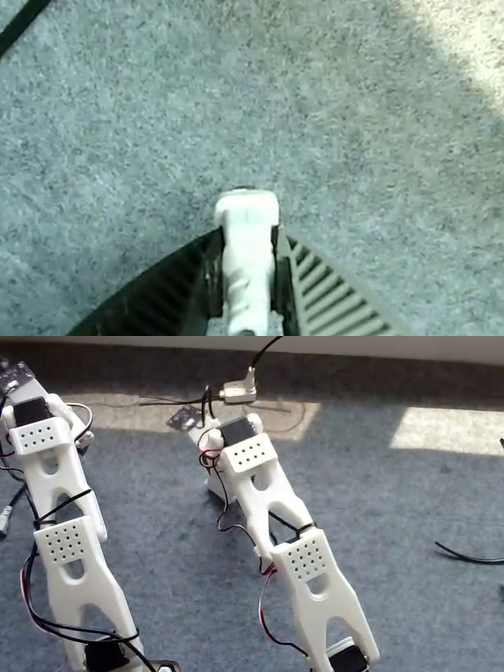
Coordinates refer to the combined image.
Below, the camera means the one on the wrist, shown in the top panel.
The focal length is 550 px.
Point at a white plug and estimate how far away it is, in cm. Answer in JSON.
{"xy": [245, 224], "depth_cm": 13.0}
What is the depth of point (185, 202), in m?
0.15
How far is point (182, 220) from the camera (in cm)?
15.6
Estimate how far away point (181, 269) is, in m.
0.12
